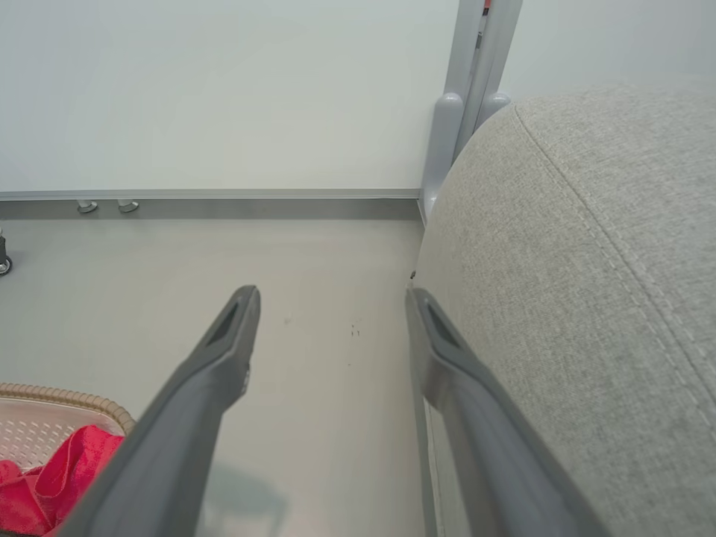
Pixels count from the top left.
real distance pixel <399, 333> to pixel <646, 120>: 35.9 cm
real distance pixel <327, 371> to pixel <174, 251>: 34.9 cm
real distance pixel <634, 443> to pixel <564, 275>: 7.1 cm
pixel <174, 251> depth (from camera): 60.0 cm
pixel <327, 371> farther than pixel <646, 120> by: 25.3 cm
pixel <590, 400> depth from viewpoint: 13.7 cm
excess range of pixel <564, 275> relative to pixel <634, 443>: 4.8 cm
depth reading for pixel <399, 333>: 50.8 cm
